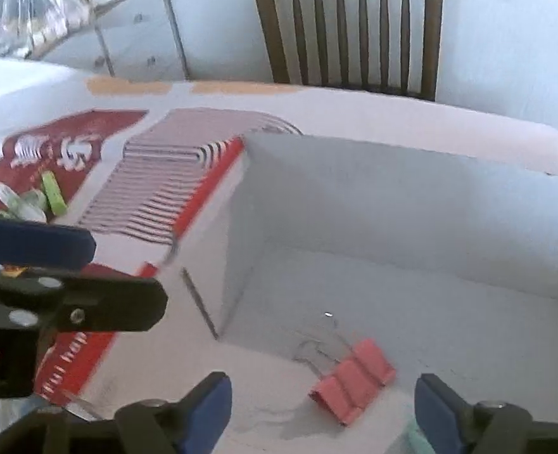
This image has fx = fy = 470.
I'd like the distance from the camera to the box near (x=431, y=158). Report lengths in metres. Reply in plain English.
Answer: The depth of the box near (x=431, y=158) is 0.287 m.
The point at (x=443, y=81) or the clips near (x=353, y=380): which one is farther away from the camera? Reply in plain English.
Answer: Of the point at (x=443, y=81) and the clips near (x=353, y=380), the one sitting further away is the point at (x=443, y=81).
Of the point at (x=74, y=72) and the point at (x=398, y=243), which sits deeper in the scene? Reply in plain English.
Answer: Ranking the point at (x=74, y=72) and the point at (x=398, y=243) by depth, the farther comes out as the point at (x=74, y=72).
